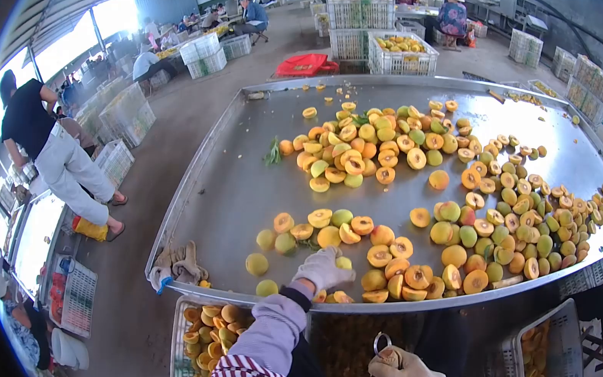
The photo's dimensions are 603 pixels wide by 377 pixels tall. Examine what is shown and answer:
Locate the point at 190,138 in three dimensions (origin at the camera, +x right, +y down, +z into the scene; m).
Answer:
(-0.993, -0.433, 1.883)

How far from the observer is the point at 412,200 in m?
0.645

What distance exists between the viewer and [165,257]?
2.110 feet

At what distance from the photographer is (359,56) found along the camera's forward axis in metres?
1.675

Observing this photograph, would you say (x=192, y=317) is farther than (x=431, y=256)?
Yes

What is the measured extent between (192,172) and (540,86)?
3050mm

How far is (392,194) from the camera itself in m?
0.672

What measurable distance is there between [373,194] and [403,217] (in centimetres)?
12.3

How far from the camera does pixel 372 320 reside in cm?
76.2

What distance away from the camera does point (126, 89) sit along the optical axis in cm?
190.2

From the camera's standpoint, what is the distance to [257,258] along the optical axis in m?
0.588

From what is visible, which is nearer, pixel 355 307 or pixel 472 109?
pixel 355 307

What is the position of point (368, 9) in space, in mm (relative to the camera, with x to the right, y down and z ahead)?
(450, -1352, 1335)

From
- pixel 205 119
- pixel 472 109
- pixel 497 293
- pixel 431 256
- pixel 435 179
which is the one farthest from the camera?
pixel 205 119

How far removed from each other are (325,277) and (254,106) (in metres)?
1.003

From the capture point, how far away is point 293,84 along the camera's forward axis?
1185mm

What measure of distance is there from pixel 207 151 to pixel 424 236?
892 mm

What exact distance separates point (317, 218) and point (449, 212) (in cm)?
35.3

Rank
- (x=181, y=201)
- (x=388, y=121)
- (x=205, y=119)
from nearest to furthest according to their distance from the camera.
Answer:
1. (x=388, y=121)
2. (x=181, y=201)
3. (x=205, y=119)

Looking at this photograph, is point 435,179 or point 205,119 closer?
point 435,179

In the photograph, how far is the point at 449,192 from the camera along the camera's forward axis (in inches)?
24.95

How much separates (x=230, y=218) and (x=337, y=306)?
448 millimetres

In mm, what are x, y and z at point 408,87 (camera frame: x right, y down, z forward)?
(552, -540, 1072)
